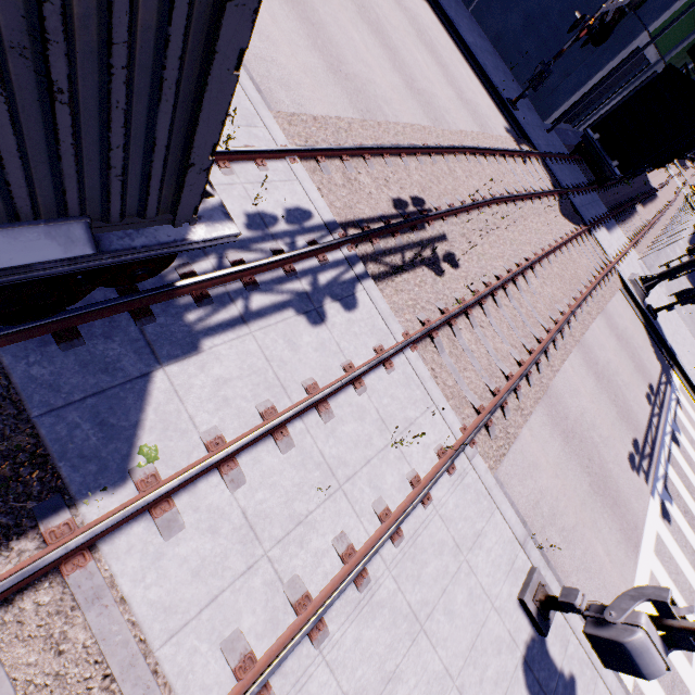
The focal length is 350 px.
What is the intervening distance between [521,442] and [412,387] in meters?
3.49

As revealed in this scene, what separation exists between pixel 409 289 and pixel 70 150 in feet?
20.3

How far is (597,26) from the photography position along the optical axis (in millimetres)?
14758

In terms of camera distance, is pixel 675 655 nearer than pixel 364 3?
Yes

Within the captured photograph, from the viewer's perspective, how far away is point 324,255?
20.4 ft

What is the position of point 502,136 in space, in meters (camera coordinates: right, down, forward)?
(6.86, -9.36, 15.40)

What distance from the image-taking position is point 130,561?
3.37 metres

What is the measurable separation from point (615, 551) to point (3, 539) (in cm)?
1109

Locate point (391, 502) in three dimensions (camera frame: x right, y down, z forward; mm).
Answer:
(653, 2298, 5160)

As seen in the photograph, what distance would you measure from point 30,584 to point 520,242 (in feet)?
44.3

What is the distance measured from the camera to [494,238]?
36.0 ft

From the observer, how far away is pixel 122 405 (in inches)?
150

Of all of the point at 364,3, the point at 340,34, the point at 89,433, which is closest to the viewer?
the point at 89,433

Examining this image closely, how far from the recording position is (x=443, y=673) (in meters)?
4.60

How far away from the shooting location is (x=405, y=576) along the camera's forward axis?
4840 millimetres

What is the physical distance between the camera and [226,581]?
3.72m

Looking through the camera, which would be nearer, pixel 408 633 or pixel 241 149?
pixel 408 633

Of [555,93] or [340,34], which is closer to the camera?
[340,34]

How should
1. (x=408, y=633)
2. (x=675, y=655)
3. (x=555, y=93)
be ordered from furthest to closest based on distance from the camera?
(x=555, y=93) → (x=675, y=655) → (x=408, y=633)

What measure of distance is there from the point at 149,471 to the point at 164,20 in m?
3.74

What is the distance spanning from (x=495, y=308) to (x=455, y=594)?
21.6ft

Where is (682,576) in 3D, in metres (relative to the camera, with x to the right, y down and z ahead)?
(9.10, 6.21, 9.44)

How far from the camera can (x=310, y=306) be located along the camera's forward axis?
5.73 metres
